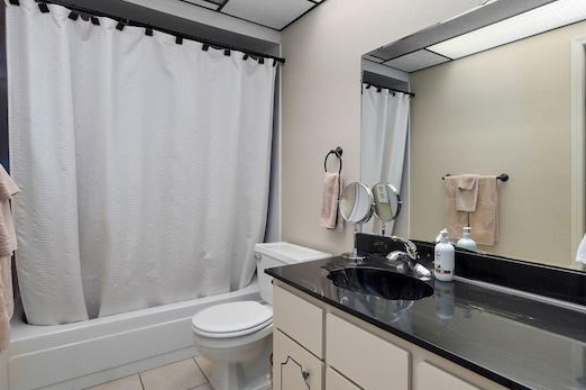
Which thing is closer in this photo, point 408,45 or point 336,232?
point 408,45

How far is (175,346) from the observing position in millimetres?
2254

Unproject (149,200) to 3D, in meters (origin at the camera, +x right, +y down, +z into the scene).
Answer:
(-0.98, 0.04, 2.25)

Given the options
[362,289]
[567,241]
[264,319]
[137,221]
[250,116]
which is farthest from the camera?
[250,116]

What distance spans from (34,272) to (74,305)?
29 centimetres

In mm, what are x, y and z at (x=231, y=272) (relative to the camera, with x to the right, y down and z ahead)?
(-483, 616, 2607)

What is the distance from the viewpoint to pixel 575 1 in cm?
102

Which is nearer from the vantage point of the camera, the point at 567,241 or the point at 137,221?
the point at 567,241

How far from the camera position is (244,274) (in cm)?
261

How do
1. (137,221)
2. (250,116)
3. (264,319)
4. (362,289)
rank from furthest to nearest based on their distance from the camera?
(250,116), (137,221), (264,319), (362,289)

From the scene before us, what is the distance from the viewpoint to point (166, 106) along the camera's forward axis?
229 cm

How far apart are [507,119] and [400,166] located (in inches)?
22.2

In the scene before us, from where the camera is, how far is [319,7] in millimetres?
2174

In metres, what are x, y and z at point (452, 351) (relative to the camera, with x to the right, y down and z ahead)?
(0.38, 0.37, 0.75)

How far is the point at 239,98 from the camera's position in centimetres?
252

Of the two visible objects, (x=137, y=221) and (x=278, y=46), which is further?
(x=278, y=46)

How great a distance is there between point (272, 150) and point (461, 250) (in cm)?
185

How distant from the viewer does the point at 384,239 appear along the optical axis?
5.63 ft

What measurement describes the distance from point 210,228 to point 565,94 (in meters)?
2.18

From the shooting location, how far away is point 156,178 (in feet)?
7.43

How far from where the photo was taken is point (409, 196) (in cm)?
161

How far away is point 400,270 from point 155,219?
5.47 ft

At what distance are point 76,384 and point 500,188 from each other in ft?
8.14
